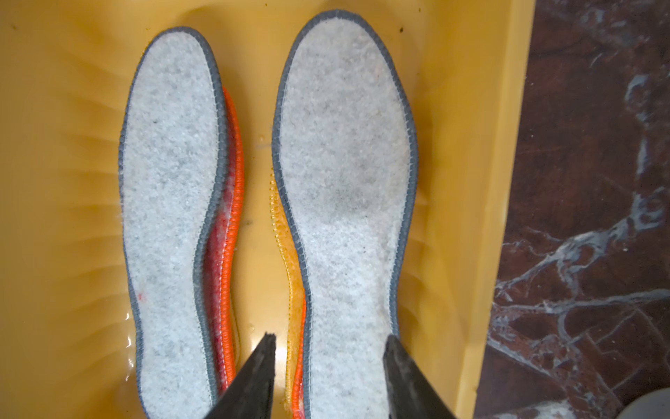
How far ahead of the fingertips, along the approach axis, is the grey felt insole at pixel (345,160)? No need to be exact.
Close to 0.07 m.
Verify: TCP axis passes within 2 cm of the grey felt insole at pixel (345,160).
nope
